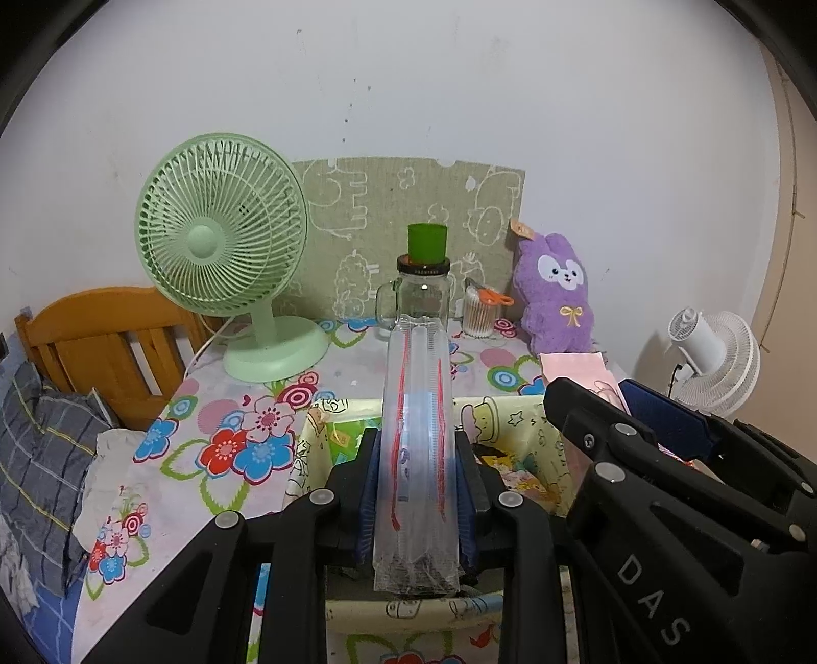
[request] Suppose the green desk fan and the green lid were aligned directly in front of the lens, one behind the other. Which would hide the other, the green lid or the green desk fan? Return JSON.
[reply] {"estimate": "the green desk fan"}
[request] Suppose the picture is mirrored top-to-bottom. Is the green lid then to the left or right of the green desk fan? Return JSON.
[reply] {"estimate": "right"}
[request] Suppose a depth sensor read the green desk fan as exactly as far away as the green lid, and the reading for the green lid was accurate. Was the reading for the green desk fan too high or too low? Return JSON.
[reply] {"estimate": "too high"}
[request] If I add a logo on one half, which half makes it overlap the purple plush bunny, right or left? Return JSON.
[reply] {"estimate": "right"}
